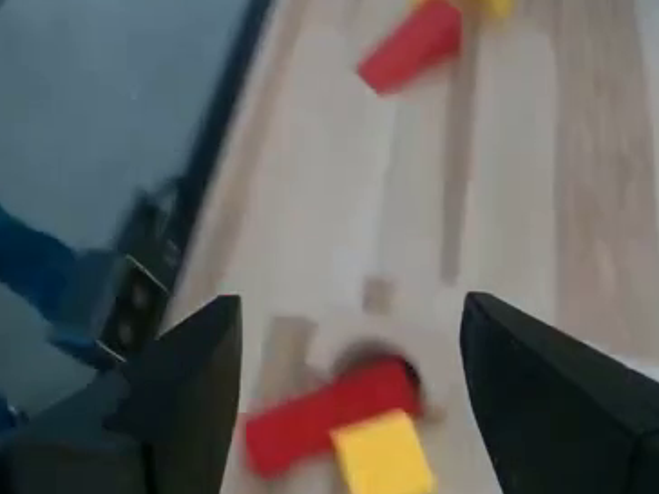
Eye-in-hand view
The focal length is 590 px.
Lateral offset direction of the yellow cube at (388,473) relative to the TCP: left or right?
Right
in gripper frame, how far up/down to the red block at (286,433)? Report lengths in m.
Down 0.115 meters
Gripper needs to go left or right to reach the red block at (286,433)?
Left
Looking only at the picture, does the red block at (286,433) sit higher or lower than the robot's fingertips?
Lower
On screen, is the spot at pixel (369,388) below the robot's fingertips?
Yes
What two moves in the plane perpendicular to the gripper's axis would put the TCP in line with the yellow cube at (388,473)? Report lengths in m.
Right 0.023 meters; down 0.109 meters
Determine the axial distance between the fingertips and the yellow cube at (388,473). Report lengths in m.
About 0.076 meters
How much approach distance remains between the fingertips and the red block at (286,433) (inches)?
About 4.1 inches
